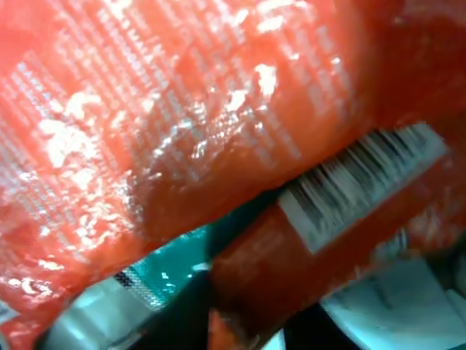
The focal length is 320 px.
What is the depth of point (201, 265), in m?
0.083
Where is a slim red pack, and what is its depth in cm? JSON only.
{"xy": [387, 202], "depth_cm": 5.9}
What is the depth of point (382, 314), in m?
0.085
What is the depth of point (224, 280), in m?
0.076
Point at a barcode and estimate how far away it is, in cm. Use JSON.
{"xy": [340, 191], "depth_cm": 6.1}
